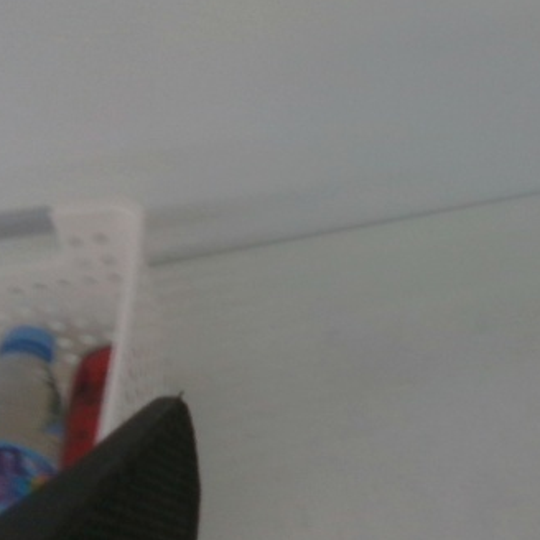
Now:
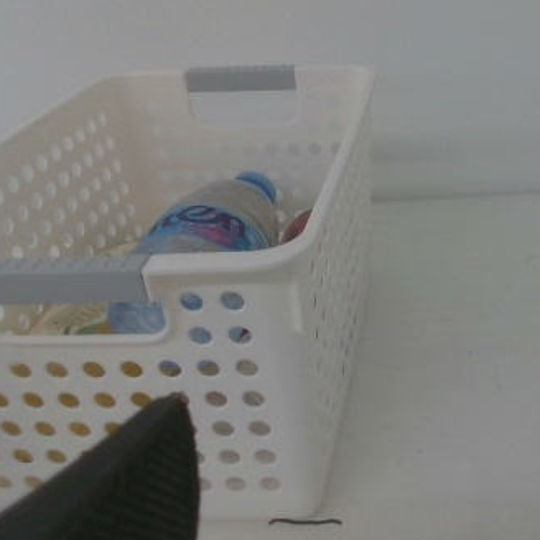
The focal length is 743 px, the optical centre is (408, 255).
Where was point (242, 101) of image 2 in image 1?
out of view
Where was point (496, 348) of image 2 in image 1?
[302, 466]
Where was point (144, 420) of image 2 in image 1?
on the gripper
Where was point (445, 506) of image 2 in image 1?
out of view
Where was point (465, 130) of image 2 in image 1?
[254, 188]
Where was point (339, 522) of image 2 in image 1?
out of view
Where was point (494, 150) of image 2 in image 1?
[287, 201]
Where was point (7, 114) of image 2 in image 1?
out of view
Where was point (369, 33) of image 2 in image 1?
[132, 114]
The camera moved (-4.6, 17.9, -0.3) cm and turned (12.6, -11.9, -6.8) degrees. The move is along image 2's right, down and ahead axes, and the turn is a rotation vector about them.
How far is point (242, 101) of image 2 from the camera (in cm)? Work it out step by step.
In image 1: out of view, so can't triangulate
Depth ≈ 50.5 cm
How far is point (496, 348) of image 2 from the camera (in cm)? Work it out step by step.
In image 1: (302, 466)
Lens distortion: small
With the camera's turn undone = (302, 466) rotated by (-12.6, 11.9, 6.8) degrees = (418, 647)
Shift in y = 647 − 348 = 299 px
Pixels from centre = 647 − 255 = 392 px
Depth = (focal length × move down − pixels from centre × move ahead) ÷ shift = (743 × 17.9 − 392 × (-0.3)) ÷ 299 = (13299.7 − (-117.6)) ÷ 299 = 13417.3 ÷ 299 = 44.9 cm
